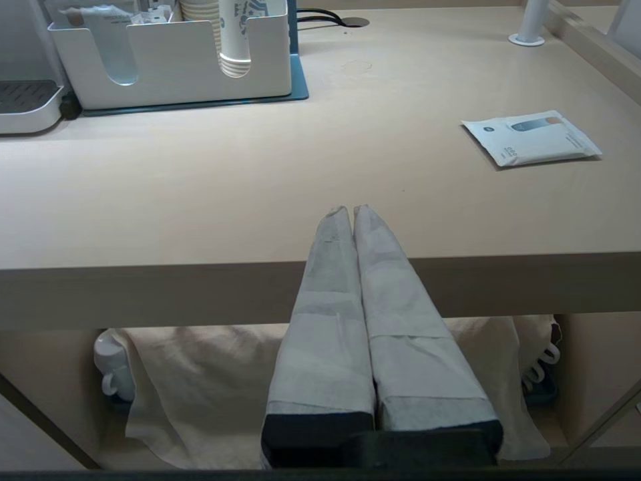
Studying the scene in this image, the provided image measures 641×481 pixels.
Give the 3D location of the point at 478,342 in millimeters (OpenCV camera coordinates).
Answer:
(244, 158, 675)

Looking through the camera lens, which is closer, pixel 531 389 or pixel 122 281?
pixel 122 281

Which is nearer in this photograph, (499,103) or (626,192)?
(626,192)

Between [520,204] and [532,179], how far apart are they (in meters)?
0.047

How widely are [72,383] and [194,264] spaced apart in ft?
1.429

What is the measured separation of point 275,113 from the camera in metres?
0.557

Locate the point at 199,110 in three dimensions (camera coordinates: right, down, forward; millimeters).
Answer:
(-159, -170, 565)

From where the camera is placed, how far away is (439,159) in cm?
48.1

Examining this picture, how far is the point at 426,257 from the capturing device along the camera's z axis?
0.373m

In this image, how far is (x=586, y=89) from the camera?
60.0cm

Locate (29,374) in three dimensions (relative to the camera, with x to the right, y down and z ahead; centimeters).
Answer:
(-38.4, 17.6, 55.7)

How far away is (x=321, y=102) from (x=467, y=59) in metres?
0.267

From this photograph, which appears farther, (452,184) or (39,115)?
(39,115)

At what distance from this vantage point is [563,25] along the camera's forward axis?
0.734 metres

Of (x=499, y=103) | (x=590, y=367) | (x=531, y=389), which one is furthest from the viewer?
(x=531, y=389)

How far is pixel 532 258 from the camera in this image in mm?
379

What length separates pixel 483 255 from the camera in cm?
37.5

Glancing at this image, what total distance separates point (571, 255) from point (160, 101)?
50.6 cm

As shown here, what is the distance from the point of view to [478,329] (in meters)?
0.670

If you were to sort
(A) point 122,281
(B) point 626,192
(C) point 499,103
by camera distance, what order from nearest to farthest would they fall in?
(A) point 122,281 → (B) point 626,192 → (C) point 499,103

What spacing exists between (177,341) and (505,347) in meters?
0.518

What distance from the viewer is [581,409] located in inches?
27.71

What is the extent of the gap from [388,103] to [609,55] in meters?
0.344
